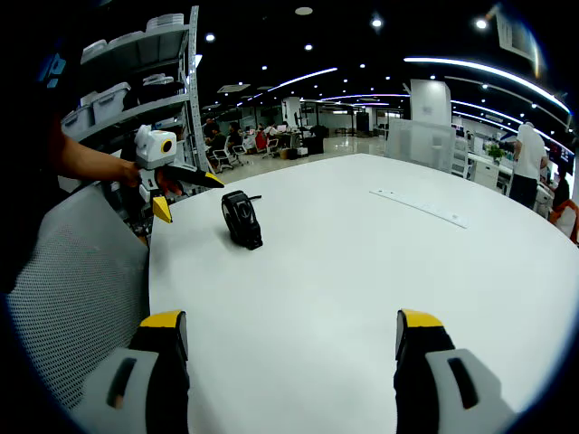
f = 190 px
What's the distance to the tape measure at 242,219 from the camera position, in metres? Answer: Around 0.317 metres
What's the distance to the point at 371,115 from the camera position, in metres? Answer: Around 5.175 metres
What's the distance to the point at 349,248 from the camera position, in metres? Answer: Around 0.304 metres
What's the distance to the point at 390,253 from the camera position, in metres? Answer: Around 0.279 metres
